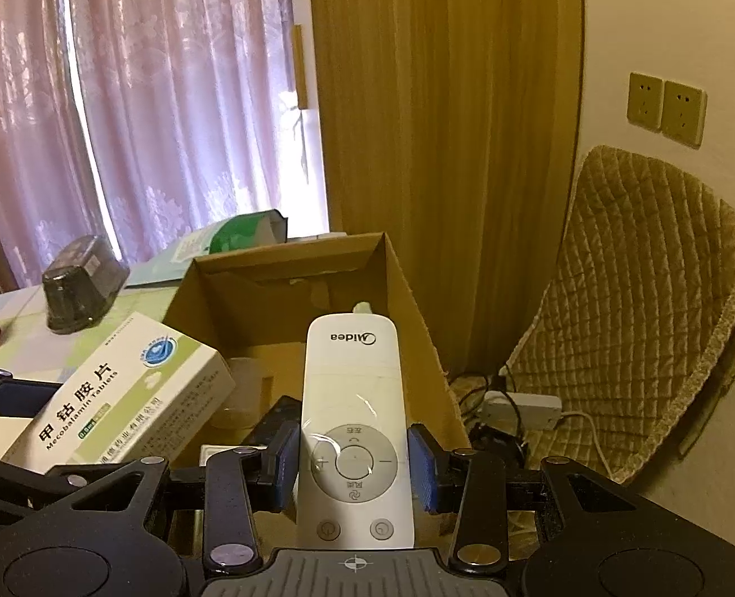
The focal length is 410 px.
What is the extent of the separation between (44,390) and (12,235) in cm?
176.5

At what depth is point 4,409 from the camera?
13.8 centimetres

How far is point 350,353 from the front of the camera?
16.1cm

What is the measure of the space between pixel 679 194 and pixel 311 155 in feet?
3.819

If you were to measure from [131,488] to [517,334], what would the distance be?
1000 millimetres

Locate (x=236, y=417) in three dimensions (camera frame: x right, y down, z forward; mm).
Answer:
(-124, 112, 376)

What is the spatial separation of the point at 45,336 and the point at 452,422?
25.02 inches

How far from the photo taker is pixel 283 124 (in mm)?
1356

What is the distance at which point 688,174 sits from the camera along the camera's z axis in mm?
442

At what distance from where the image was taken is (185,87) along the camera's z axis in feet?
4.075

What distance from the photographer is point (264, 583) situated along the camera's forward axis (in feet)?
0.158

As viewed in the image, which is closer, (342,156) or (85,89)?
(342,156)

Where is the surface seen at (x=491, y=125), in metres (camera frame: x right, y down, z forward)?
(0.223, -0.313, 0.693)

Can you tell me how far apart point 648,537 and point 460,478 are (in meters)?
0.050

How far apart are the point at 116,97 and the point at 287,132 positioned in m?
0.653

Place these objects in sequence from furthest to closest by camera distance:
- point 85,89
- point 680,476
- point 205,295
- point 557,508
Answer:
point 85,89, point 680,476, point 205,295, point 557,508

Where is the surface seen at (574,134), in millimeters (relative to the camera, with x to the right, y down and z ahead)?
(408, -330, 721)

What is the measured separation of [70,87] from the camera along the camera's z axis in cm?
109.2

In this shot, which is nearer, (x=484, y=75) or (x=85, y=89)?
(x=484, y=75)

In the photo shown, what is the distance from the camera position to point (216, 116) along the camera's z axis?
51.74 inches

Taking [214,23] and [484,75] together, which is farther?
[214,23]

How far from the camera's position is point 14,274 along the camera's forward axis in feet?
4.465

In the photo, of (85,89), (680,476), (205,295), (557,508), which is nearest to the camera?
(557,508)
